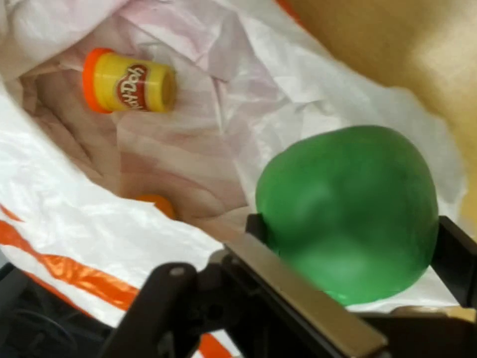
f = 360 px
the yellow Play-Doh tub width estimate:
4.0 cm
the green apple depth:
13.4 cm
